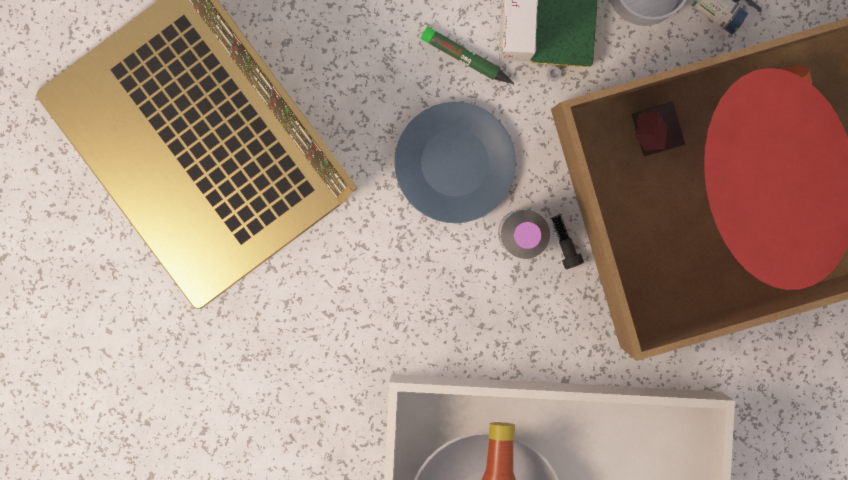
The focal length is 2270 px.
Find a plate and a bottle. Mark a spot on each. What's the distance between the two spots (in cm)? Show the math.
Plate: pixel (779, 178), depth ~ 253.5 cm
Bottle: pixel (524, 233), depth ~ 255.9 cm
Offset in the image plane ~ 29.0 cm
Depth offset = 255.9 - 253.5 = 2.4 cm
Distance = sqrt(offset in the image plane**2 + depth offset**2) = sqrt(29.0**2 + 2.4**2) = 29.1 cm
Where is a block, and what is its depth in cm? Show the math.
Position in the image: (651, 131)
Opposite edges: (652, 113), (652, 149)
Size in the image = 149 - 113 = 36 px
Actual size ~ 4.3 cm
Distance from the camera = focal length * actual size / size in the image = 2270 * 4.3 / 36 = 271.1 cm
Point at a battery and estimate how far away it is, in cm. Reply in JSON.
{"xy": [722, 13], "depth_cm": 270.1}
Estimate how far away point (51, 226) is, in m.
2.741
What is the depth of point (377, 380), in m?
2.744
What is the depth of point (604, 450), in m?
2.742
